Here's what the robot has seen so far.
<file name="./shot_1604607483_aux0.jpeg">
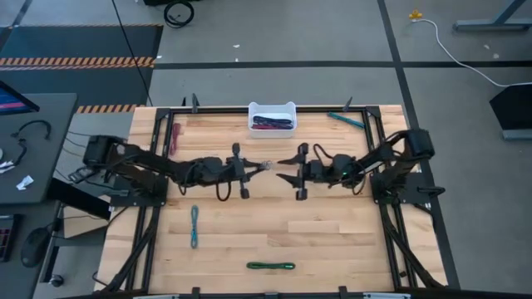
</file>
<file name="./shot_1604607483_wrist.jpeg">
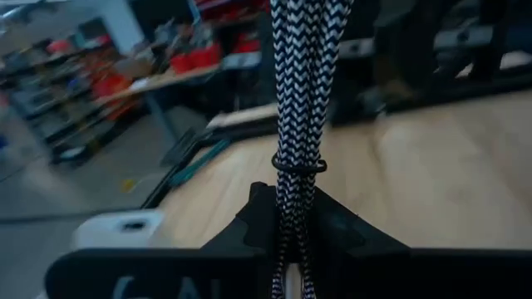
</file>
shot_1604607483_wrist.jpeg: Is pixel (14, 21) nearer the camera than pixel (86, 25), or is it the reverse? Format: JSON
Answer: {"result": "pixel (14, 21)"}
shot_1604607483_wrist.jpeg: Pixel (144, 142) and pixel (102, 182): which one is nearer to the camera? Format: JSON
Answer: {"result": "pixel (102, 182)"}
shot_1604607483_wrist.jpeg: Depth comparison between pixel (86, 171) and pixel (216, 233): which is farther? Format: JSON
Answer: {"result": "pixel (86, 171)"}
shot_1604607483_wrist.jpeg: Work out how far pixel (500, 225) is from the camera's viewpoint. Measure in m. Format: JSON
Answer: {"result_m": 0.27}
